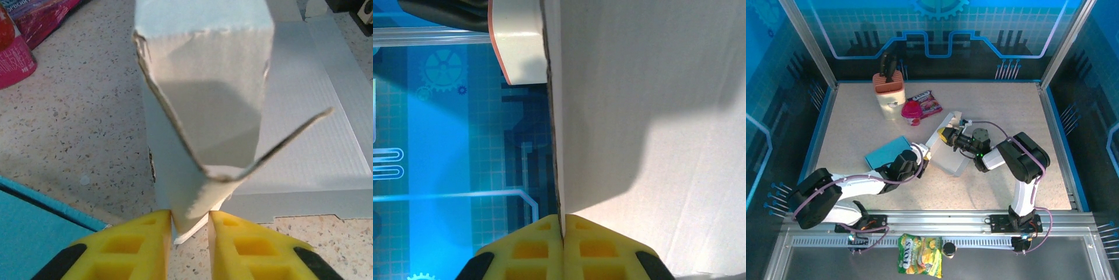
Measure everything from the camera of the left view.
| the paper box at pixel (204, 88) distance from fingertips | 61 mm. |
